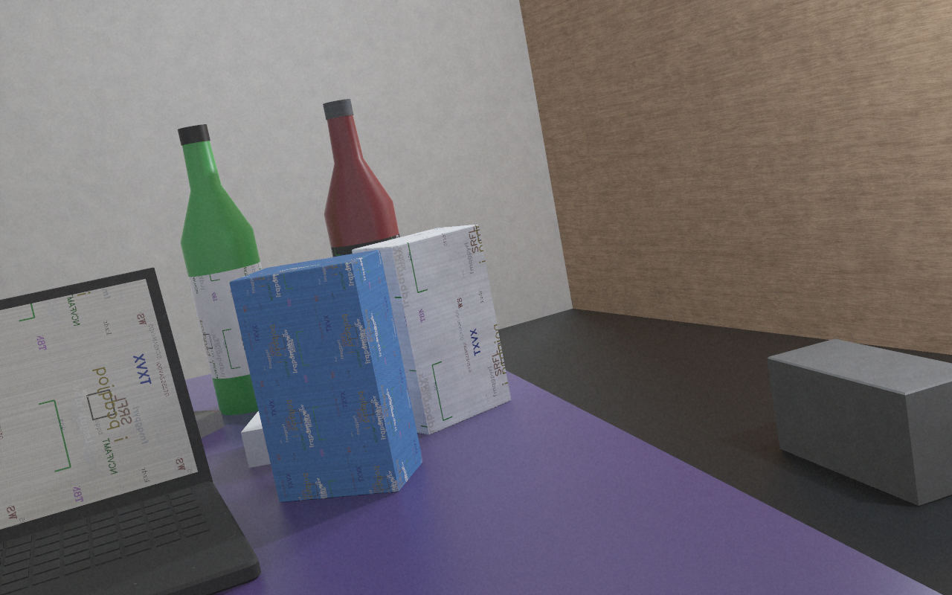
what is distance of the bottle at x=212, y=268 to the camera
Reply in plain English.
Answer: 100.5 cm or so.
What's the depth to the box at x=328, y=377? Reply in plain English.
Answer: 69.3 cm or so.
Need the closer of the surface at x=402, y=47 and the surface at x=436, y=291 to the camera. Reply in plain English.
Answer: Closer: the surface at x=436, y=291
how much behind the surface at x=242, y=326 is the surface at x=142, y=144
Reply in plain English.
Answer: That's about 352.9 cm.
